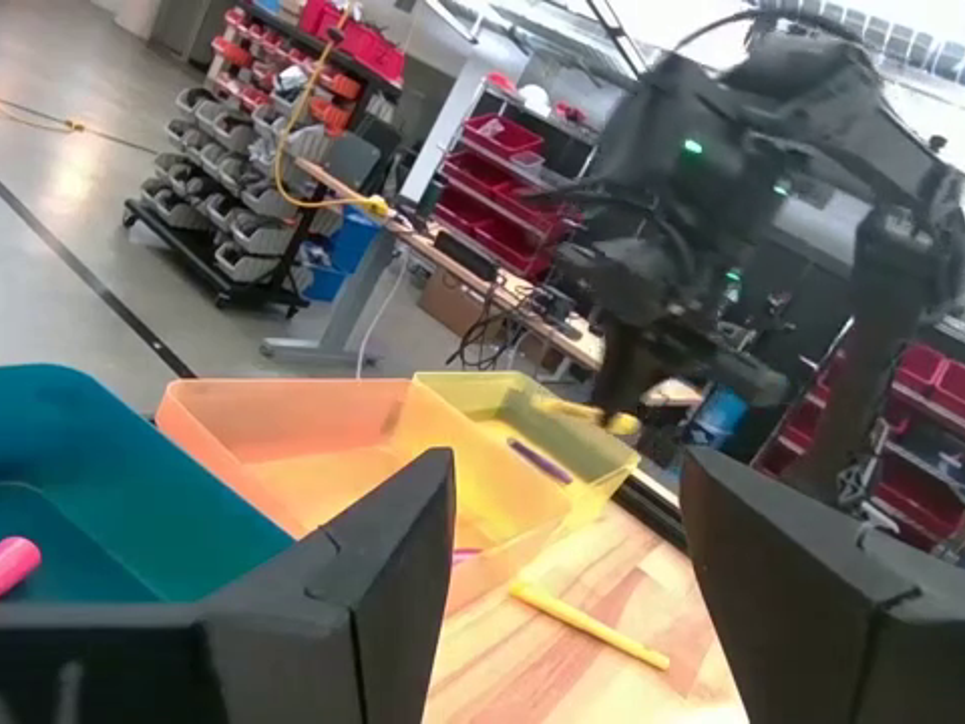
[request] Determine whether the yellow marker seen at [529, 592] is within 17 centimeters of the end-effector fingertips. True or false?
[reply] false
[request] What is the depth value of the pink marker seen at [11, 562]? Use a full sentence.
[reply] The range from the camera to the pink marker seen at [11, 562] is 26.6 centimeters.
[request] L/R offset to the pink marker seen at [11, 562] from the tips? Use a full sentence.
[reply] The sideways correction needed to align the end effector with the pink marker seen at [11, 562] is 21.8 centimeters to the left.
